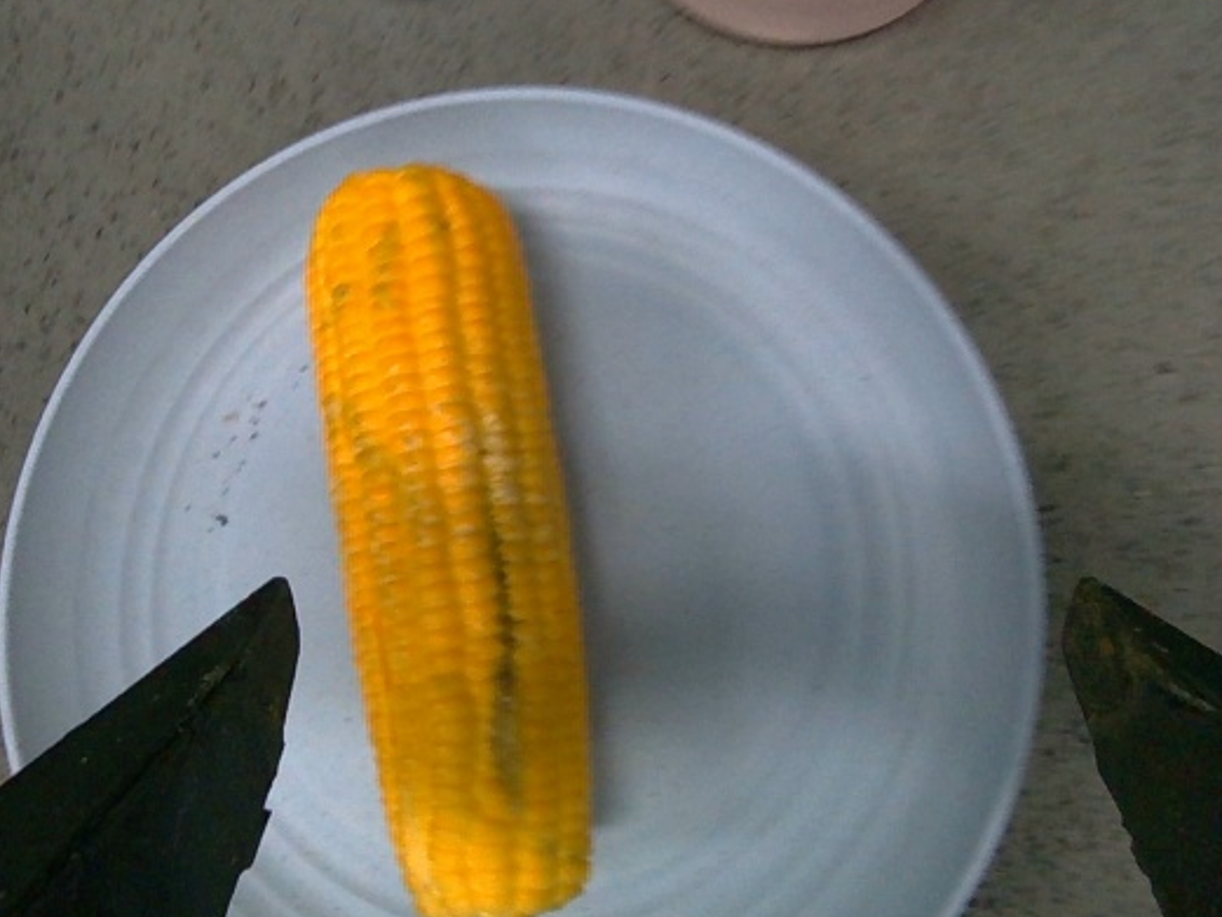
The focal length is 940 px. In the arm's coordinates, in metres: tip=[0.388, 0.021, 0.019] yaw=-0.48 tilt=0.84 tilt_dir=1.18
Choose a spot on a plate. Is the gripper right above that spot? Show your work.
Plate: pixel (812, 582)
Going straight down, the gripper lands at: (668, 650)
Error right in the picture ≈ 0.033 m
Error up in the picture ≈ 0.016 m
Picture right, in the arm's axes = (cos(yaw), sin(yaw)) = (cos(-0.48), sin(-0.48)) = (0.887, -0.462)
Picture up, in the arm's axes = (-sin(yaw), cos(yaw)) = (0.462, 0.887)
Move = error right × picture right + error up × picture up = 0.033 × (0.887, -0.462) + 0.016 × (0.462, 0.887) = (0.037, -0.001) m
Goal = tip + move = (0.388, 0.021) + (0.037, -0.001) = (0.425, 0.020) m
Distance to move = √(0.037² + (-0.001)²) = 0.037 m
Lined up (within 0.02 m)? 0.037 ≥ 0.02, so no
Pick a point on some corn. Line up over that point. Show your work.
Corn: pixel (449, 493)
Going straight down, the gripper lands at: (668, 650)
Error right in the picture ≈ -0.041 m
Error up in the picture ≈ 0.026 m
Picture right, in the arm's axes = (cos(yaw), sin(yaw)) = (cos(-0.48), sin(-0.48)) = (0.887, -0.462)
Picture up, in the arm's axes = (-sin(yaw), cos(yaw)) = (0.462, 0.887)
Move = error right × picture right + error up × picture up = -0.041 × (0.887, -0.462) + 0.026 × (0.462, 0.887) = (-0.024, 0.042) m
Goal = tip + move = (0.388, 0.021) + (-0.024, 0.042) = (0.364, 0.063) m
Distance to move = √((-0.024)² + 0.042²) = 0.048 m
Already lined up (within 0.02 m)? 0.048 ≥ 0.02, so no
